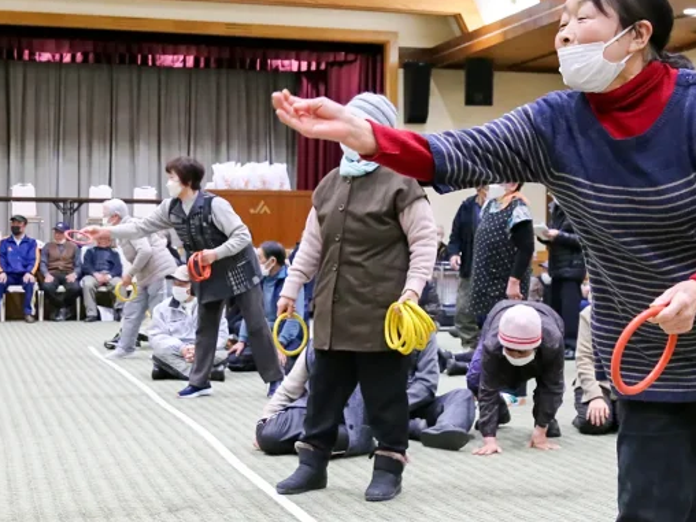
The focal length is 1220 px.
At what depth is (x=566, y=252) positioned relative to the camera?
9264 millimetres

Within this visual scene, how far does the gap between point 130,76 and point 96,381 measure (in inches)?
421

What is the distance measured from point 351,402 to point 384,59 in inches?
475

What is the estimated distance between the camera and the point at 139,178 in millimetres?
18058

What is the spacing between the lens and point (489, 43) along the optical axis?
1518 cm

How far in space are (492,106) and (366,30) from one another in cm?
207

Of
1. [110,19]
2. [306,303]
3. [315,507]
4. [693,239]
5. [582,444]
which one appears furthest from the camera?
[110,19]

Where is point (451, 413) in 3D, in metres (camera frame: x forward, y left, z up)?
(5.54, -0.47, -0.69)

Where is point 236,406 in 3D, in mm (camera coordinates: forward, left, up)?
(6753, 615, -800)

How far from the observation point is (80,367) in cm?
887

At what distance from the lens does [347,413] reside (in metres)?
5.35

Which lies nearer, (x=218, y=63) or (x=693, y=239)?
(x=693, y=239)

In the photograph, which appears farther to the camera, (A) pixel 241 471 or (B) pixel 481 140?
(A) pixel 241 471

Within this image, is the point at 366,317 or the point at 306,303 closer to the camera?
the point at 366,317

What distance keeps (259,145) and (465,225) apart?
10180 millimetres

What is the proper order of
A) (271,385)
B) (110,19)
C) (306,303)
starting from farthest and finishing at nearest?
(110,19) → (306,303) → (271,385)

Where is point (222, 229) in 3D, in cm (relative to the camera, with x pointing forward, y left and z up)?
(658, 67, 17)

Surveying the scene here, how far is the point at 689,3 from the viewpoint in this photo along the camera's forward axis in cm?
1221

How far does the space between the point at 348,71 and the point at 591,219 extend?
15.3 metres

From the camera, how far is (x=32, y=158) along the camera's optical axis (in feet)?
58.0

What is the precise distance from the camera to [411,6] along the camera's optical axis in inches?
636

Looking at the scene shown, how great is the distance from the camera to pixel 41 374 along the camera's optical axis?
27.5 ft

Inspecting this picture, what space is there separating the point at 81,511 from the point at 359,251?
1.28 metres
